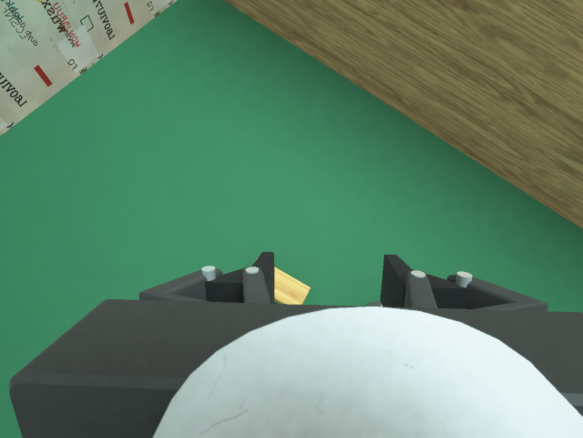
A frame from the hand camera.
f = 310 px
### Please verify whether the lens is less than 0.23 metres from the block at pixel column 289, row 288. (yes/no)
no

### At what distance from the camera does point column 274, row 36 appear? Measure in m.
0.502 metres

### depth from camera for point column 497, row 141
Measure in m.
0.443 metres

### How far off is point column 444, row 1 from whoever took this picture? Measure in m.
0.346 metres

